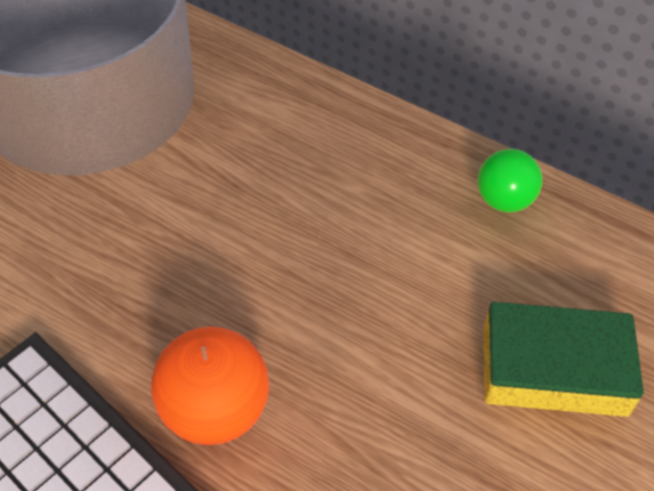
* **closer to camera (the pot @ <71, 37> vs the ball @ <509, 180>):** The ball
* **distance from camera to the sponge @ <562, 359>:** 508 mm
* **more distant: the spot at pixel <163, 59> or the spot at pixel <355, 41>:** The spot at pixel <355, 41>
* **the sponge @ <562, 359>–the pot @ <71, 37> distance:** 460 mm
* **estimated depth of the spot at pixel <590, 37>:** 863 mm
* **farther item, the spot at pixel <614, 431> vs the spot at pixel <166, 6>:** The spot at pixel <166, 6>
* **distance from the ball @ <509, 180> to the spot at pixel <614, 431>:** 171 mm
